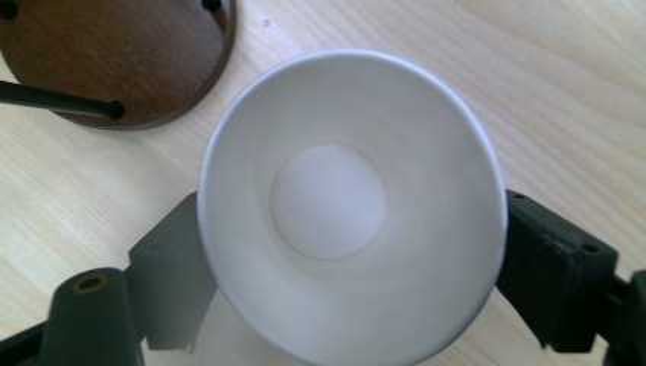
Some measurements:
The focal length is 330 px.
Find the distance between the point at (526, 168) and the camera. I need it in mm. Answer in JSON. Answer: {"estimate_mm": 154}
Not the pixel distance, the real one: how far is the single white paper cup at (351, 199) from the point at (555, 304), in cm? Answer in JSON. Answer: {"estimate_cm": 8.3}
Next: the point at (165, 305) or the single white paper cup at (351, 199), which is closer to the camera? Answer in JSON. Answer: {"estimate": "point at (165, 305)"}
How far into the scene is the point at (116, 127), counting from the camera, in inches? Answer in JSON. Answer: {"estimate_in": 5.8}
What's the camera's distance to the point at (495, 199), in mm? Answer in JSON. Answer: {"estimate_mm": 76}
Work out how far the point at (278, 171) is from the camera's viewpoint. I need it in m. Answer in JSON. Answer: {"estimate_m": 0.137}
